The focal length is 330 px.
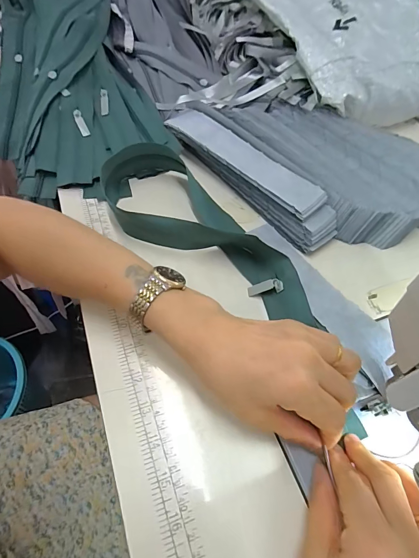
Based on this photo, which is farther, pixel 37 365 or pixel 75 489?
pixel 37 365

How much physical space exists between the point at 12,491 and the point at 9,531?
0.042 m

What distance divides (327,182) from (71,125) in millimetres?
330

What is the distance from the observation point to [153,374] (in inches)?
10.84

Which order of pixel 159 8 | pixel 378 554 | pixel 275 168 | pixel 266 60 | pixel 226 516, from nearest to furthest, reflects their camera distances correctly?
pixel 378 554, pixel 226 516, pixel 275 168, pixel 266 60, pixel 159 8

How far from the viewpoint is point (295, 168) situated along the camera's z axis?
36.9 centimetres

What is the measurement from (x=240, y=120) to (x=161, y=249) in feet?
0.650

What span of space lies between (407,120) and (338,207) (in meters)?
0.260

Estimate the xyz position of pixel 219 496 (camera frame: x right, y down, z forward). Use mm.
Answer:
(7, 153, 230)

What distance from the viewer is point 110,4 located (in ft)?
1.741

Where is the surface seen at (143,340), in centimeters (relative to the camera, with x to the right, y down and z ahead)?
(-5.8, 5.4, 29.0)

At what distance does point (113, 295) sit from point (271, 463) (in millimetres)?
174

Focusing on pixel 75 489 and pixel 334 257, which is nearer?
pixel 334 257

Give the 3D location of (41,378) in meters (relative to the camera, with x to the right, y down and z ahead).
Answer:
(-0.505, 0.298, 0.986)

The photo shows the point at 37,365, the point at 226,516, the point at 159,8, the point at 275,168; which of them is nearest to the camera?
the point at 226,516

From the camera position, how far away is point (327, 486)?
8.78 inches

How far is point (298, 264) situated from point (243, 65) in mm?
317

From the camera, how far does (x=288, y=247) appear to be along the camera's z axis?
35.4 cm

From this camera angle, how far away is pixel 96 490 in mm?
433

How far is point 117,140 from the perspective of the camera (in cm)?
43.1

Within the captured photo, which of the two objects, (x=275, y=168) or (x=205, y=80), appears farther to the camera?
(x=205, y=80)

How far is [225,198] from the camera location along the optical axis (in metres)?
0.395

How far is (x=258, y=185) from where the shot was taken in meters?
0.357
